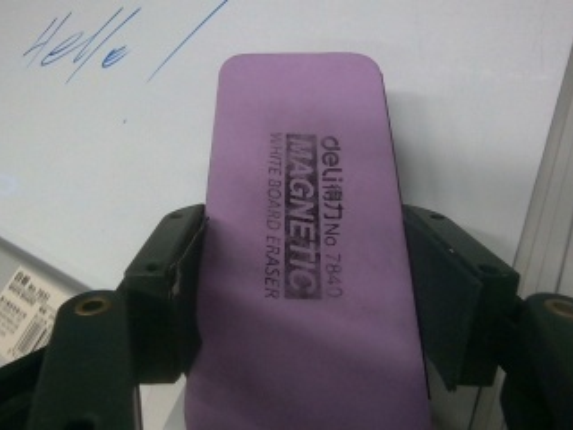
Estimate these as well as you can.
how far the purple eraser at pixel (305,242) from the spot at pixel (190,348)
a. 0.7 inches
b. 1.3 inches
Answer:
b
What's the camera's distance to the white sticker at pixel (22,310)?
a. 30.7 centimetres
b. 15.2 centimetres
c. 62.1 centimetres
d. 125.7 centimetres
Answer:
b
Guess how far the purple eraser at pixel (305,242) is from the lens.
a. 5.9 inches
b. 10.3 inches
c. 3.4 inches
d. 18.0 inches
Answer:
c
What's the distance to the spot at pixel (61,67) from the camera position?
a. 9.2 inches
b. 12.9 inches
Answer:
a
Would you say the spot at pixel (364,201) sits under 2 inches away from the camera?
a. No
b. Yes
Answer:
a
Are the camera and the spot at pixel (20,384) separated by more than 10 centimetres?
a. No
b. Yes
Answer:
a
